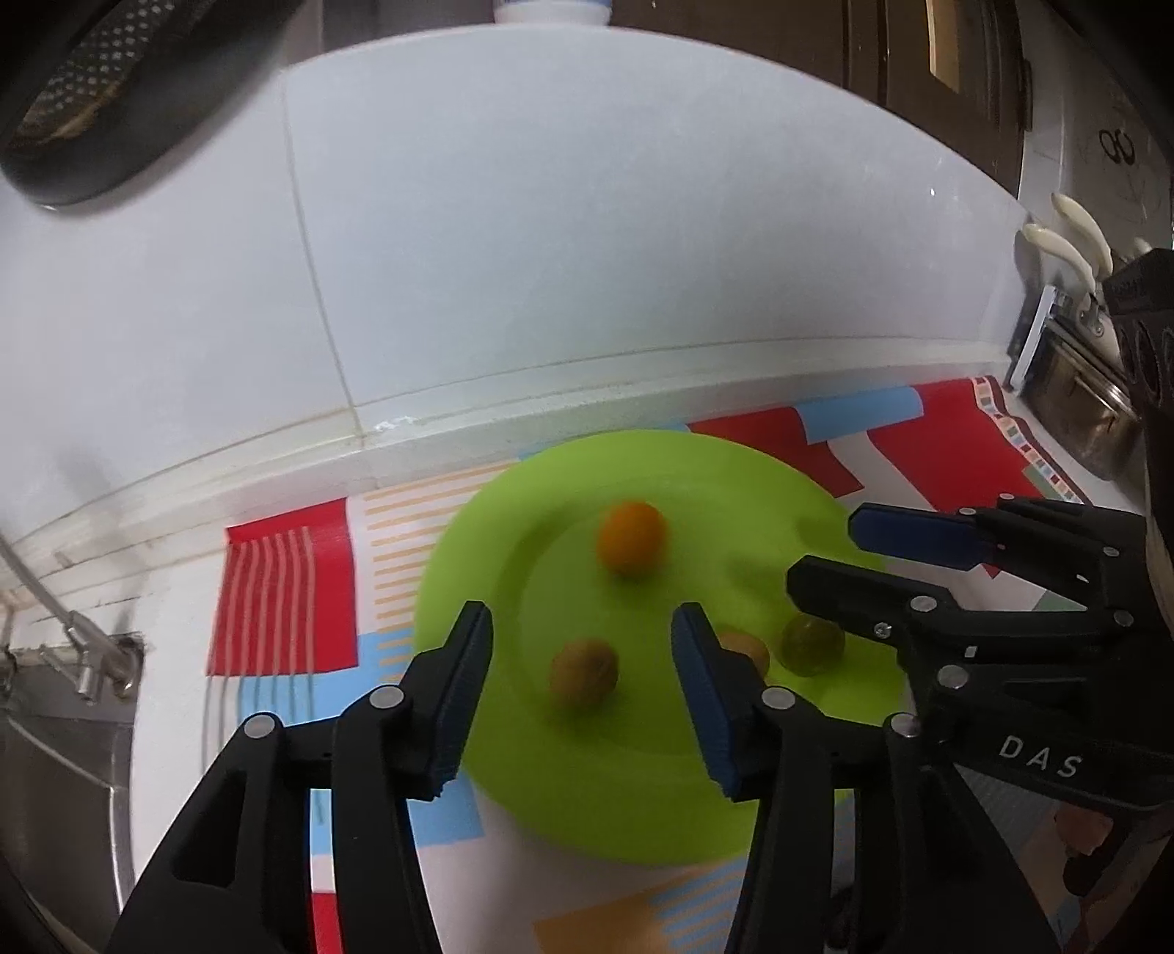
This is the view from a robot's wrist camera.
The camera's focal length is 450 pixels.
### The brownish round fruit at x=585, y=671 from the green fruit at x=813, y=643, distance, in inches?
It's about 4 inches.

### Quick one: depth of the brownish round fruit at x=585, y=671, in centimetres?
Estimated at 15 centimetres.

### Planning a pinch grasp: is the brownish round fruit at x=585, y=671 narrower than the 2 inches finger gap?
yes

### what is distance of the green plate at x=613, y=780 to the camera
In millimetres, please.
Around 134 millimetres.

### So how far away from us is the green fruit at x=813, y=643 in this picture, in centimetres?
It's roughly 15 centimetres from the lens.

